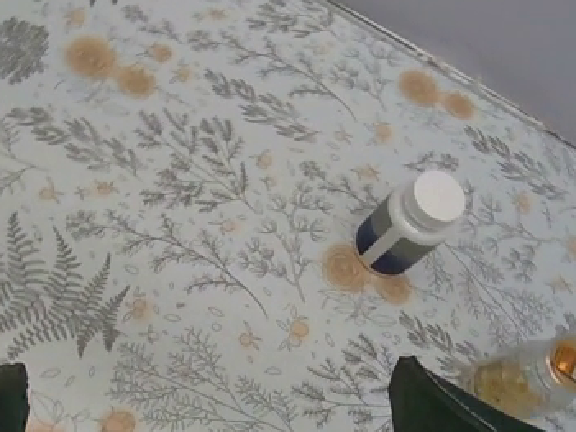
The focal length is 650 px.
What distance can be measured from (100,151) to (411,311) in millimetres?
266

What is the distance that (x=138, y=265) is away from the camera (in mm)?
451

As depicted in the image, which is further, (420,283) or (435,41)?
(435,41)

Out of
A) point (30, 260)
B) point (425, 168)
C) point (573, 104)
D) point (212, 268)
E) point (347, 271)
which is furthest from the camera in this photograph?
point (573, 104)

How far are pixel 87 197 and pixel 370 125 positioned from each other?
0.826ft

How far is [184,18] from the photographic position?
1.860 ft

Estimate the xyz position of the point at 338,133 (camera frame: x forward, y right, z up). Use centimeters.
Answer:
(56.3, 4.1, 6.7)

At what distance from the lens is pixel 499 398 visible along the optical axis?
1.459 ft

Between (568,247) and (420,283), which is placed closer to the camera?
(420,283)

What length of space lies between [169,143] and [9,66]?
0.449ft

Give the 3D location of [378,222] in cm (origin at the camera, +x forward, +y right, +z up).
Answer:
(48.0, 6.4, -0.6)

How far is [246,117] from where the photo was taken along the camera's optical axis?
540 mm

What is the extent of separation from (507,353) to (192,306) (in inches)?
8.63

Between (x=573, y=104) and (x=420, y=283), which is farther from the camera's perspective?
(x=573, y=104)

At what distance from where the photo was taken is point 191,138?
51.3 cm

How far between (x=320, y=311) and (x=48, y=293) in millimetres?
197

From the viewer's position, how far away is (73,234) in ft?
1.460

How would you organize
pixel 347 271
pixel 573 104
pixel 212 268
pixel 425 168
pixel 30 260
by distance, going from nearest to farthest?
pixel 30 260, pixel 212 268, pixel 347 271, pixel 425 168, pixel 573 104

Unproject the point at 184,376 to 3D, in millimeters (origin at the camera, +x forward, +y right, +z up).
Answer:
(424, -70, -109)

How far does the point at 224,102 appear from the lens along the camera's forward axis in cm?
54.0

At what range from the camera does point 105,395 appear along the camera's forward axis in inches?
15.81

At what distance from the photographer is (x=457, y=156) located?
0.593 meters

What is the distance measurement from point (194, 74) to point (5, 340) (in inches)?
10.47
